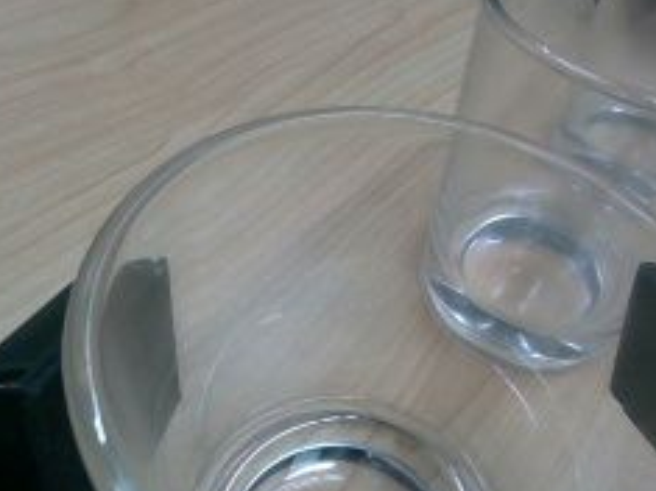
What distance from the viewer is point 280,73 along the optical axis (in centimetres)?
25.7

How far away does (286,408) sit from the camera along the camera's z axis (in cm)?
13.6

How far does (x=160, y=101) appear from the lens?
233 millimetres

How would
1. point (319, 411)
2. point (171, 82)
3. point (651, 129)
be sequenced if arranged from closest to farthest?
1. point (651, 129)
2. point (319, 411)
3. point (171, 82)

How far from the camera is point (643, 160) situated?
0.118 meters

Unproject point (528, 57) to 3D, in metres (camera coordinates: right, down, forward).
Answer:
(0.041, -0.038, 0.124)

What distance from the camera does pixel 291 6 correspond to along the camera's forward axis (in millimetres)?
303

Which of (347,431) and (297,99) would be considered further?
(297,99)

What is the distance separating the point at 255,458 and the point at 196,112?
145 millimetres

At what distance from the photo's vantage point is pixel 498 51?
5.20 inches

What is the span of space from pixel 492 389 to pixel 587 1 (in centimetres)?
10.5

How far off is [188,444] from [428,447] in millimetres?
52

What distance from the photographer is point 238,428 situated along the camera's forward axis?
129mm

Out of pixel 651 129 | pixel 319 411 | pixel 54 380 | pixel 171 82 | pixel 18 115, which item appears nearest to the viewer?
pixel 54 380

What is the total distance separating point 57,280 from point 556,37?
0.151 m

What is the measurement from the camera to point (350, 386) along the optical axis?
0.143 metres

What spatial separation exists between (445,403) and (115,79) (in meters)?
0.181

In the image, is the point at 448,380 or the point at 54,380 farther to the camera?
the point at 448,380

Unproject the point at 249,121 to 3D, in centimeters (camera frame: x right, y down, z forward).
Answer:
(-2.9, -4.6, 22.8)

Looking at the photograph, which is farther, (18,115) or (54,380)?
(18,115)

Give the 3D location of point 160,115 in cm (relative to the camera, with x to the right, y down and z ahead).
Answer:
(-6.2, -4.8, 22.7)

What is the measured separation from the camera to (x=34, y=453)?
66 millimetres

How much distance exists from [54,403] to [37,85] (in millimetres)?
198
